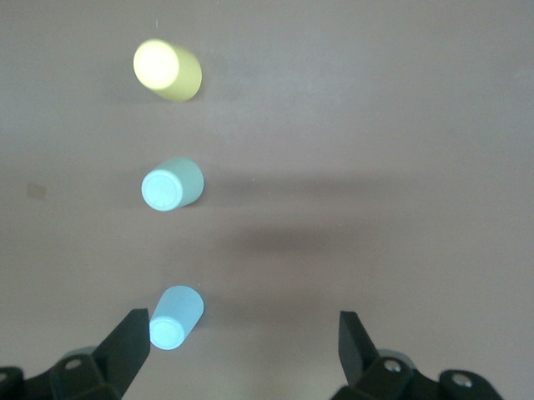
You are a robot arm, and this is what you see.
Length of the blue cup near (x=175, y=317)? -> 0.106 m
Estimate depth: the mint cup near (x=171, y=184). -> 0.421 m
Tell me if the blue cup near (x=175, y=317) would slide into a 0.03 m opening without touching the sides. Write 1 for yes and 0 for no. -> 0
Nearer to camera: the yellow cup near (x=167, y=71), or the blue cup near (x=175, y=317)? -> the yellow cup
